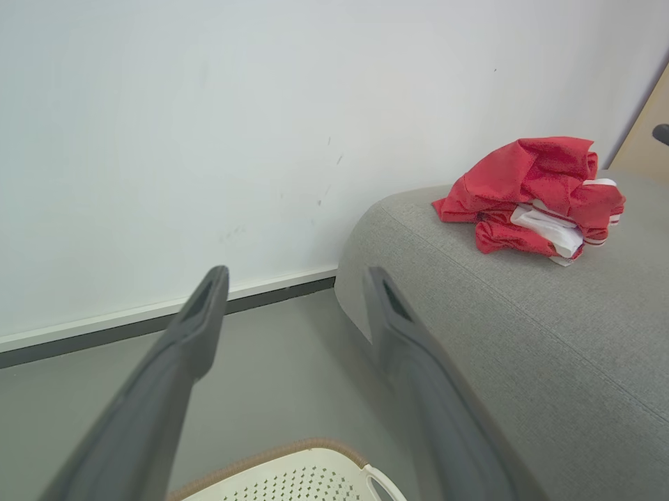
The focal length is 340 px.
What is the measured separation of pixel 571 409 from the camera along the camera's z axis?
0.37 metres

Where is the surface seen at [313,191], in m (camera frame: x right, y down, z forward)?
(-0.041, -0.120, 0.685)

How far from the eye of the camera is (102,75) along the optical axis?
400 millimetres

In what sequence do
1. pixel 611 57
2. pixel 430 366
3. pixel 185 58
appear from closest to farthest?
pixel 430 366 → pixel 185 58 → pixel 611 57

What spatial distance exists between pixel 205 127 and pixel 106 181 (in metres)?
0.17

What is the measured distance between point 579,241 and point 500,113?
53.8 cm

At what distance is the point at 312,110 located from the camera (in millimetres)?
594

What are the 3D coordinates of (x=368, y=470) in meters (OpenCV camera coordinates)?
(0.042, 0.260, 0.389)

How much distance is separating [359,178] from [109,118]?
47.3cm

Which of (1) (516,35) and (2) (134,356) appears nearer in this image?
(2) (134,356)

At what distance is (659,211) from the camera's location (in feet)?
2.29

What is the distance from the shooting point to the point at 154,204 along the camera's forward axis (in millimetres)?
517

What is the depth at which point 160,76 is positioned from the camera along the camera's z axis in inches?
17.24

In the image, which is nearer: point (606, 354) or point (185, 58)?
point (606, 354)

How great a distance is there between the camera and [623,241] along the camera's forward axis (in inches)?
21.86

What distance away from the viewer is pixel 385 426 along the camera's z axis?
59.6 cm

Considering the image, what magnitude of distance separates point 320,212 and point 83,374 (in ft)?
1.77

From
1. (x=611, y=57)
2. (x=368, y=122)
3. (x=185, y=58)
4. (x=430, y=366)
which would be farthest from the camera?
(x=611, y=57)

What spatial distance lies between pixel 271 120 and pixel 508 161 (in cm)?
35.7

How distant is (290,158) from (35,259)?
1.470 ft

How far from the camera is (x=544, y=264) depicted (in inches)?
18.63

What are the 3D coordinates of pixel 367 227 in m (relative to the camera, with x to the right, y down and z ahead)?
(0.058, -0.040, 0.604)

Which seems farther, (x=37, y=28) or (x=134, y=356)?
(x=134, y=356)
